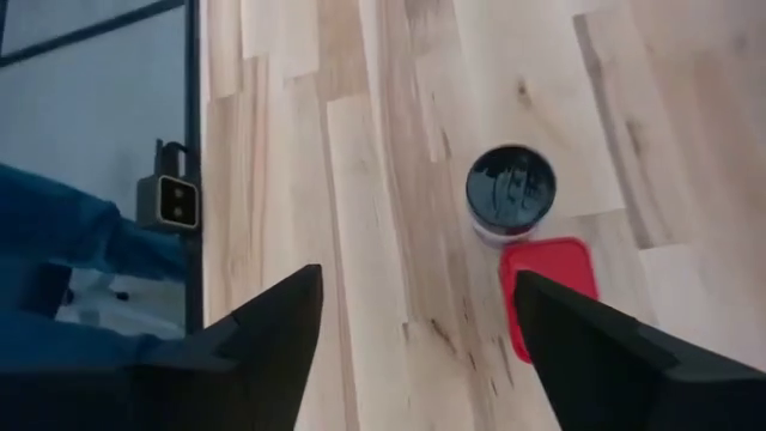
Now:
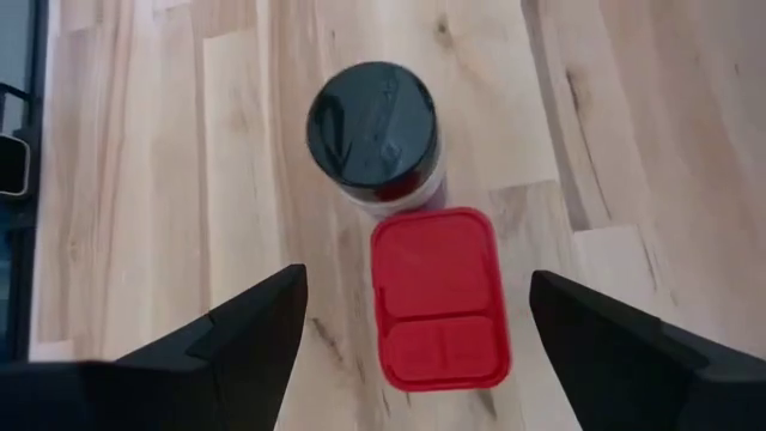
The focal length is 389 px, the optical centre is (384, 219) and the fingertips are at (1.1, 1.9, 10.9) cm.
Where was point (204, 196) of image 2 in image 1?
[336, 227]
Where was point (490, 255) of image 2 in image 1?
[590, 273]
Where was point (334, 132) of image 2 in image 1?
[487, 194]
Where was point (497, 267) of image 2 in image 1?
[595, 280]
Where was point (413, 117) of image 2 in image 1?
[539, 184]
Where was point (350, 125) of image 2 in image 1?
[497, 189]
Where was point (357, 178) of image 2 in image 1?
[500, 222]
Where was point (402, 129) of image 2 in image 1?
[533, 195]
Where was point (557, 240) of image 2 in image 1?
[625, 257]
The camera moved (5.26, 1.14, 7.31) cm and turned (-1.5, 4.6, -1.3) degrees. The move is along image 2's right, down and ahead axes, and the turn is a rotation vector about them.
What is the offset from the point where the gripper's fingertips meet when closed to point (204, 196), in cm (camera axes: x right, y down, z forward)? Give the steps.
In image 1: (336, 227)
Lens distortion: small
Corrected for the turn = (336, 227) rotated by (1.5, -4.6, 1.3) degrees = (304, 215)
Parallax in x = 304 - 204 = 100 px
Pixels from centre = 304 - 384 = -80 px
Depth = (focal length * move right - pixels from centre * move ahead) / parallax = (389 * 5.26 - (-80) * 7.31) / 100 = (2046.14 - (-584.8)) / 100 = 2630.94 / 100 = 26.3 cm
Right of the camera = (x - centre x) * depth / focal length = (204 - 384) * 26.3 / 389 = -12.2 cm
Down from the camera = (y - centre y) * depth / focal length = (196 - 219) * 26.3 / 389 = -1.6 cm
From the fingertips = (right, down, depth) - fingertips = (-12.2, -1.6, 26.3) - (1.1, 1.9, 10.9) = (-13.3, -3.5, 15.4) cm
If I closed now, would that point be between the fingertips? no
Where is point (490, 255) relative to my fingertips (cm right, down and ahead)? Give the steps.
In image 1: (590, 273)
Lens distortion: small
Corrected for the turn = (590, 273) rotated by (1.5, -4.6, 1.3) degrees = (550, 265)
Parallax in x = 550 - 490 = 60 px
Pixels from centre = 550 - 384 = 166 px
Depth = (focal length * move right - pixels from centre * move ahead) / parallax = (389 * 5.26 - 166 * 7.31) / 60 = (2046.14 - 1213.46) / 60 = 832.68 / 60 = 13.9 cm
Right of the camera = (x - centre x) * depth / focal length = (490 - 384) * 13.9 / 389 = 3.8 cm
Down from the camera = (y - centre y) * depth / focal length = (255 - 219) * 13.9 / 389 = 1.3 cm
From the fingertips = (right, down, depth) - fingertips = (3.8, 1.3, 13.9) - (1.1, 1.9, 10.9) = (2.7, -0.6, 3.0) cm
If I closed now, would that point be between the fingertips? no
